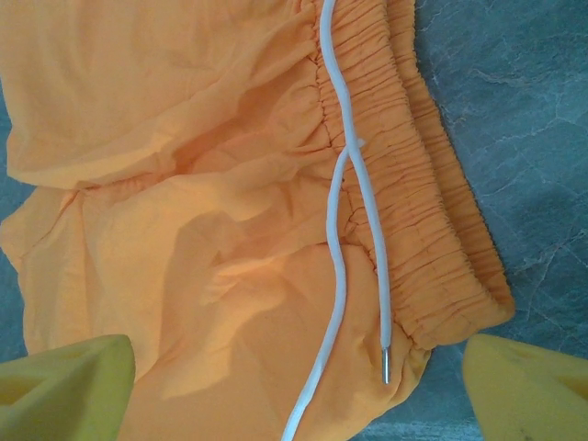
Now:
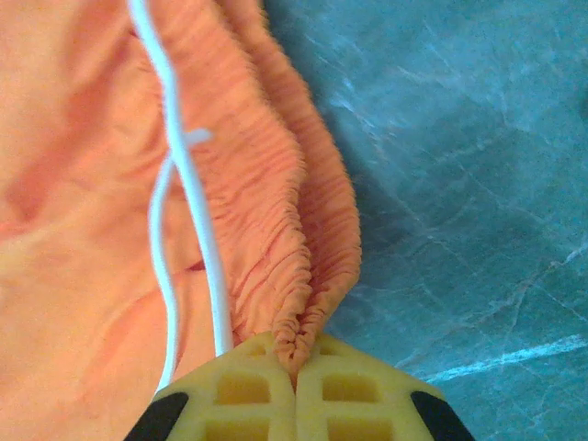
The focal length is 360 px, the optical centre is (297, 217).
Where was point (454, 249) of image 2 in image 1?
[500, 212]
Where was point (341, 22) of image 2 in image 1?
[438, 35]
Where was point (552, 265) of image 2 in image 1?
[581, 231]
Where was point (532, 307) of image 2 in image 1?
[560, 265]
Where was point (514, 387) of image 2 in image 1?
[536, 334]
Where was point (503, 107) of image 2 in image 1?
[555, 104]
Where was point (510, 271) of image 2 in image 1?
[544, 234]
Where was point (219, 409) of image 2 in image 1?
on the gripper
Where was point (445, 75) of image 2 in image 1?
[512, 78]
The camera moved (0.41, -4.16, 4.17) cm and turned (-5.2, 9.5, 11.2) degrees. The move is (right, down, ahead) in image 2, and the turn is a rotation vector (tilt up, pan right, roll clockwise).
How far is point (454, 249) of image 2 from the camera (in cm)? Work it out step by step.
In image 1: (500, 212)
Lens distortion: small
Without the rotation = (500, 212) rotated by (5.2, -9.5, -11.2) degrees = (422, 150)
Parallax in y = 150 - 249 = -99 px
Pixels from centre = 150 - 217 = -67 px
Depth = (focal length * move down - pixels from centre * move ahead) / parallax = (360 * (-4.16) - (-67) * 4.17) / (-99) = (-1497.6 - (-279.39)) / (-99) = -1218.21 / (-99) = 12.3 cm
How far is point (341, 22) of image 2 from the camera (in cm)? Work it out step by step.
In image 1: (438, 35)
Lens distortion: small
Without the rotation = (438, 35) rotated by (5.2, -9.5, -11.2) degrees = (338, -18)
Parallax in y = -18 - 22 = -40 px
Pixels from centre = -18 - 217 = -235 px
Depth = (focal length * move down - pixels from centre * move ahead) / parallax = (360 * (-4.16) - (-235) * 4.17) / (-40) = (-1497.6 - (-979.95)) / (-40) = -517.65 / (-40) = 12.9 cm
